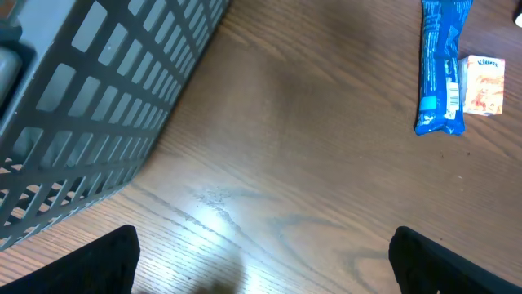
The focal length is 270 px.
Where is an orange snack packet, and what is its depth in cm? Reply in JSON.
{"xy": [483, 69], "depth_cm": 35.0}
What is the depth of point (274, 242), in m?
0.361
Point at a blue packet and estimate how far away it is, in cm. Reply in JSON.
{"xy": [441, 113], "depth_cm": 34.3}
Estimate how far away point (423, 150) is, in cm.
37.4
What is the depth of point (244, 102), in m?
0.367
